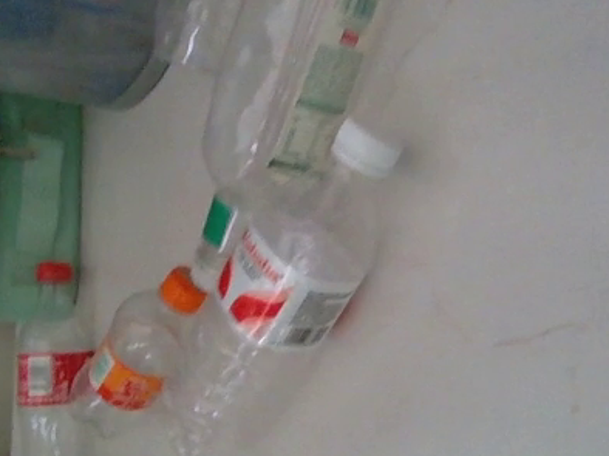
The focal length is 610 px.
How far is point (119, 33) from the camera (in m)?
0.46
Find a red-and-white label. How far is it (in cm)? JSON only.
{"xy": [47, 374], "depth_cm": 52.4}
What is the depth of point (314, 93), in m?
0.32
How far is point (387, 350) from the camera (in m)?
0.33
